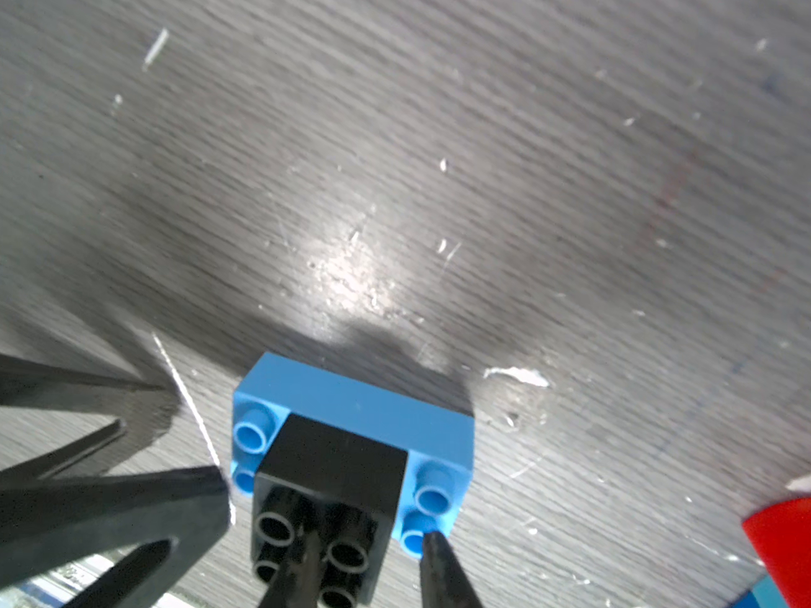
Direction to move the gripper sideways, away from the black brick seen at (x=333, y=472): right.
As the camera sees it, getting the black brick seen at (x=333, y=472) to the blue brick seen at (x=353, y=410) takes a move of 0.4 centimetres to the right, 0.9 centimetres up and 1.6 centimetres forward.
